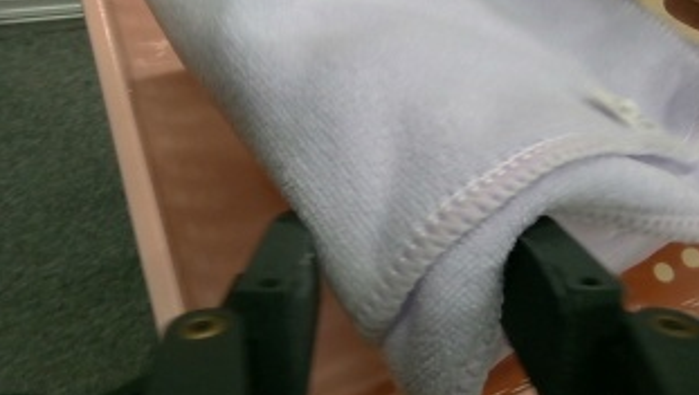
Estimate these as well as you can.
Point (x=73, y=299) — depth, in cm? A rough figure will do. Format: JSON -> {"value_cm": 79}
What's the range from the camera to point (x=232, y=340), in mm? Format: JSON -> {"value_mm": 65}
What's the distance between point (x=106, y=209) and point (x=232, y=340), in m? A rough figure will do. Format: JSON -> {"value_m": 0.91}
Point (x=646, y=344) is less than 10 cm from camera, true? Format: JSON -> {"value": true}
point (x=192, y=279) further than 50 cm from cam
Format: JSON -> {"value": false}
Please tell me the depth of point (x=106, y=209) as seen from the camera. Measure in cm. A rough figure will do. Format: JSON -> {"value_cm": 87}
